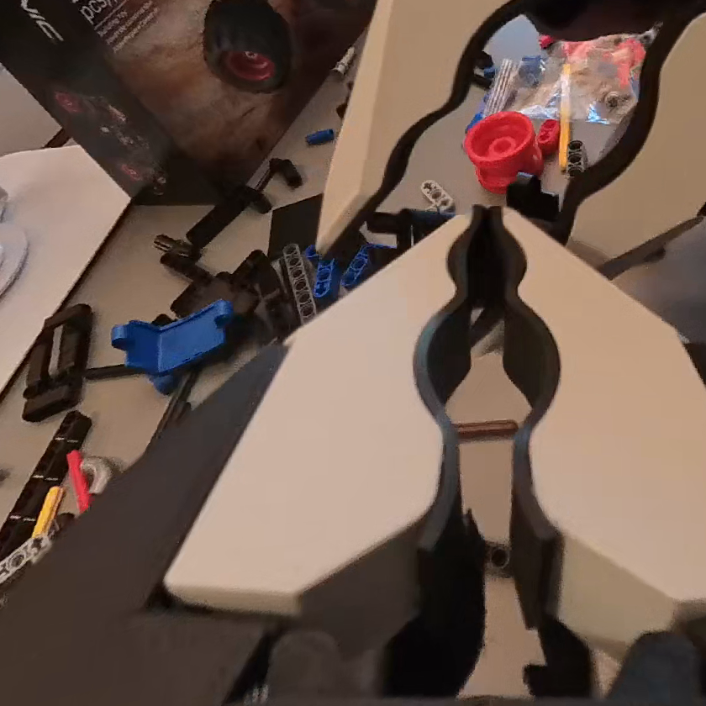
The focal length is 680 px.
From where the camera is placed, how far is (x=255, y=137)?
36.7 centimetres

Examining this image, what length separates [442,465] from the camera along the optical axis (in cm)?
7.8

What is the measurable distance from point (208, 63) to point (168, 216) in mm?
87

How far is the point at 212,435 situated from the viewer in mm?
87

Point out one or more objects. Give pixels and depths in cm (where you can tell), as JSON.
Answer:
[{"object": "clear plastic bag", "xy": [566, 81]}, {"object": "red wheel hub", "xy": [500, 147], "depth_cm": 27.7}]

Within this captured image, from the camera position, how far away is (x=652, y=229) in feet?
0.43

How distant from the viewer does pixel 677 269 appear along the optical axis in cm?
22.3

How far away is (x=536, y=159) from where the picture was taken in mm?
273

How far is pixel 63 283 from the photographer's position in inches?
15.09

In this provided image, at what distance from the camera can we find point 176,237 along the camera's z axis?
1.217 ft

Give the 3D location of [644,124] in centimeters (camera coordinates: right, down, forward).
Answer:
(6.0, -4.7, 12.7)

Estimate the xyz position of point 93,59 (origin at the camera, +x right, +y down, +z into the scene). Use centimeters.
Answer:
(-10.5, -12.6, 30.3)
